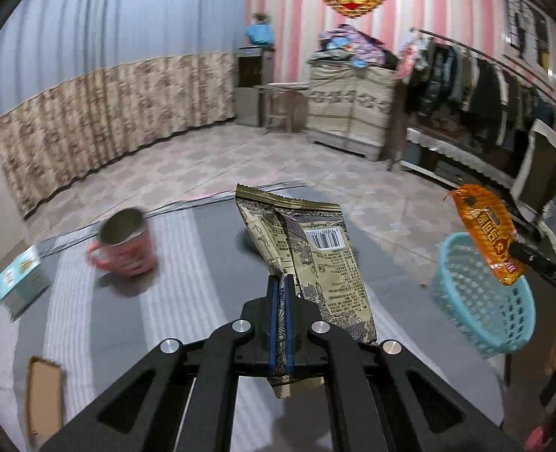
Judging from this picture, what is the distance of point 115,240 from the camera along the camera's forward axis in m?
0.246

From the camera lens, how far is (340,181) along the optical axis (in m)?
1.535

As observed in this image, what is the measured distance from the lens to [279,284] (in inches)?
4.41

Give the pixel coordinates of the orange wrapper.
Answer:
(488,235)

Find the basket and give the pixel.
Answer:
[477,298]

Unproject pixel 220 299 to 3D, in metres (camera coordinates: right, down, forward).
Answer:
(-0.067, 0.084, 0.250)

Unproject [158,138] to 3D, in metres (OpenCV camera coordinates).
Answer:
(-1.374, -1.002, 2.251)

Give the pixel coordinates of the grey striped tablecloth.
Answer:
[169,316]

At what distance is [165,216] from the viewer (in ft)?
1.177

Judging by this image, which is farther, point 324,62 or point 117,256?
point 324,62

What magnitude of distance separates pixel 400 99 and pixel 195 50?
2.180 meters

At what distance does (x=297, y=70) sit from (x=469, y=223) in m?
2.702

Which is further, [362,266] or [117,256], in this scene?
[362,266]

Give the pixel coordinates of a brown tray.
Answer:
(45, 394)

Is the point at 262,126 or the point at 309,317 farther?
the point at 262,126

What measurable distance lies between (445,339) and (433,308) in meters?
0.048

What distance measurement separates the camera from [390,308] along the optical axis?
243mm

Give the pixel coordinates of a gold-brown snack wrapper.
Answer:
(310, 257)

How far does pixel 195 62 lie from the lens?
1956mm

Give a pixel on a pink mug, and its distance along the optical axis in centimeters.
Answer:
[126,246], 21.9 centimeters

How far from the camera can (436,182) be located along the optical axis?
5.641ft

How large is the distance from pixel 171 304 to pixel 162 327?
0.108 feet

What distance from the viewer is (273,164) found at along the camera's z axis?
67.21 inches
